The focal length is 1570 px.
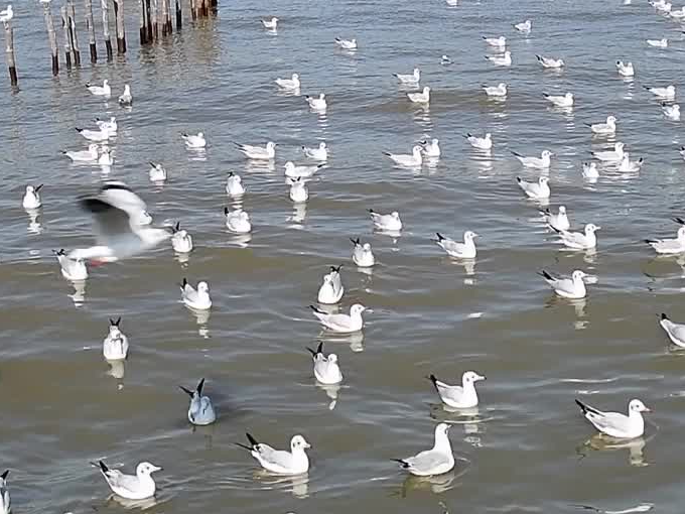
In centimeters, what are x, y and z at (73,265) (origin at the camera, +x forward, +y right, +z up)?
(2026, -343, -11)

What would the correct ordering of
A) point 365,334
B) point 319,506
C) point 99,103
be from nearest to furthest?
point 319,506 < point 365,334 < point 99,103

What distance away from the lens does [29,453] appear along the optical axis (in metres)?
15.3

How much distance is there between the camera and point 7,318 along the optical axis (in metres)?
19.2

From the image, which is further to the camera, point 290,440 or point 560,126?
point 560,126

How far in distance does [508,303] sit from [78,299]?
535cm

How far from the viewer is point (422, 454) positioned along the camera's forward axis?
14.2m

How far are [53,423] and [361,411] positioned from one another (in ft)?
10.2

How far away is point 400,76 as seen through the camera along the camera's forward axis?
32.7 metres

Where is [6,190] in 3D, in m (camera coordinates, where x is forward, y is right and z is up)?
(25.37, -5.34, 1.06)

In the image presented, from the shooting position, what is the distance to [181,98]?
109 feet

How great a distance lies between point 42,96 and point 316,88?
585cm

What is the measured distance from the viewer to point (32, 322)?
753 inches

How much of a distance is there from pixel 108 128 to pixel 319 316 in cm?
1147

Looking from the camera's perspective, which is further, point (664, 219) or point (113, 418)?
point (664, 219)

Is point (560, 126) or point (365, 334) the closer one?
point (365, 334)

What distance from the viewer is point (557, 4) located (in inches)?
1860

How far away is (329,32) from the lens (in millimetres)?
42505

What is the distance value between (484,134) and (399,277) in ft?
30.2

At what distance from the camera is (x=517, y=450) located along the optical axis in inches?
581

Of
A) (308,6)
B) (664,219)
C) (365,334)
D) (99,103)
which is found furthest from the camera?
(308,6)

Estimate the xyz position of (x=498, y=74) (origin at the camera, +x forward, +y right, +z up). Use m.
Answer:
(34.82, 3.47, 4.08)

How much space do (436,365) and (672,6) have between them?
97.9 ft
